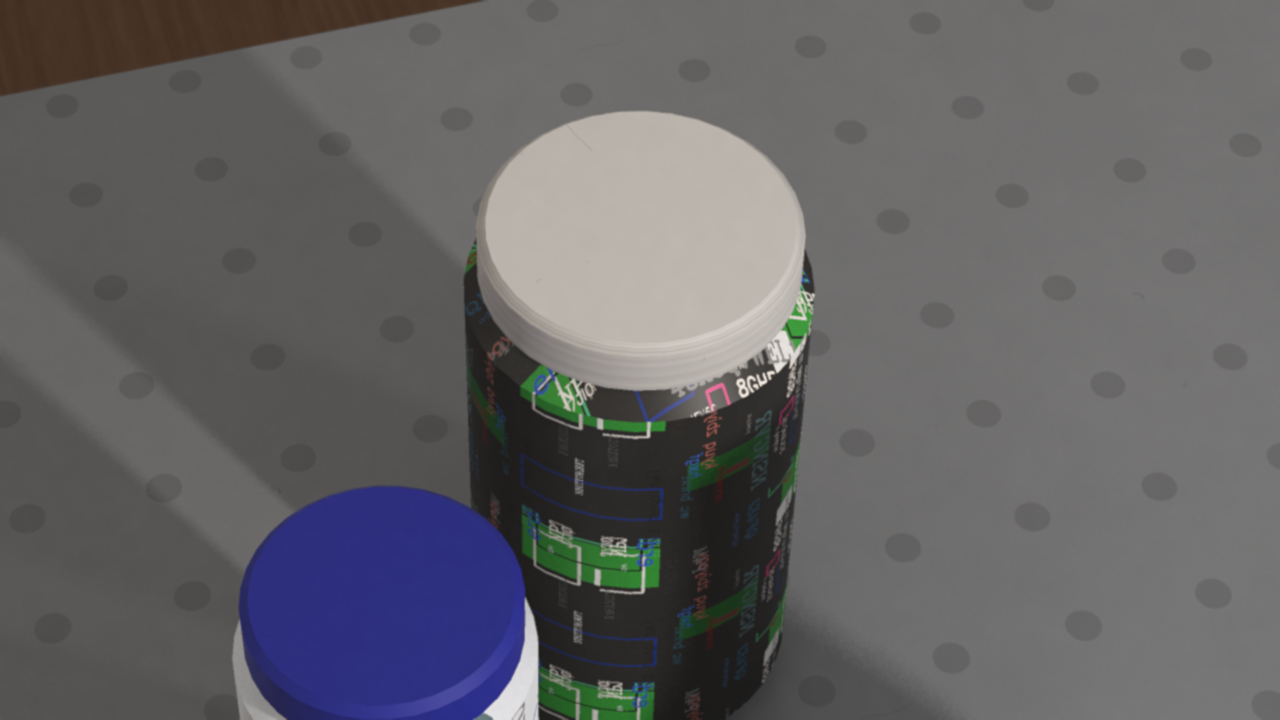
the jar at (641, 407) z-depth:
0.693 metres
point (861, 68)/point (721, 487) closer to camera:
point (721, 487)
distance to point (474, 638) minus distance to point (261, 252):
-0.224 metres
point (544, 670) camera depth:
0.775 metres
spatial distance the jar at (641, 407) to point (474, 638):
0.062 metres
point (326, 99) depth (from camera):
0.933 metres
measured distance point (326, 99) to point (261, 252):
0.060 metres
